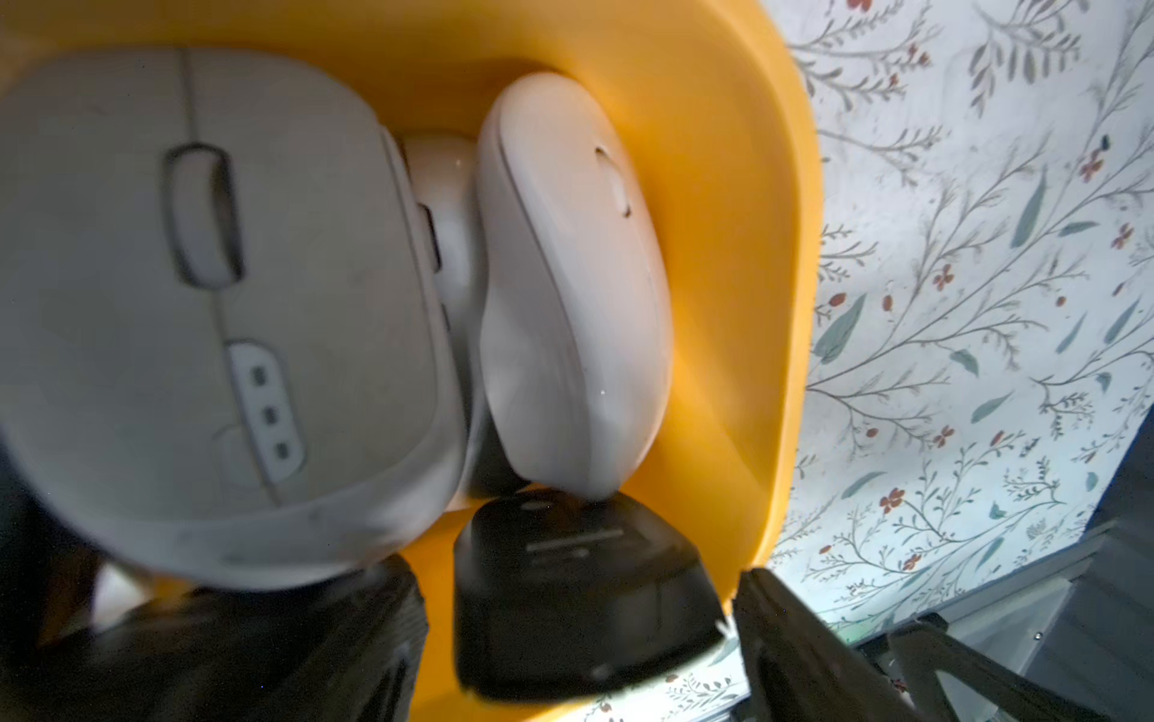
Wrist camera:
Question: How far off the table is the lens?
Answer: 0.131 meters.

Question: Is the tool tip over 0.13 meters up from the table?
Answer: No.

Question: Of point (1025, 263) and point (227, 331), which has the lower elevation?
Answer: Point (1025, 263).

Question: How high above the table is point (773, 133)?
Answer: 0.064 meters.

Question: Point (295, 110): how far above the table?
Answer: 0.050 meters.

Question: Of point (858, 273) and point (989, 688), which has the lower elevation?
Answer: Point (858, 273).

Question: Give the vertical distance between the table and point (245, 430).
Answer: 0.068 meters.

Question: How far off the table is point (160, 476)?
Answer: 0.070 meters.

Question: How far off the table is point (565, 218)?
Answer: 0.055 meters.

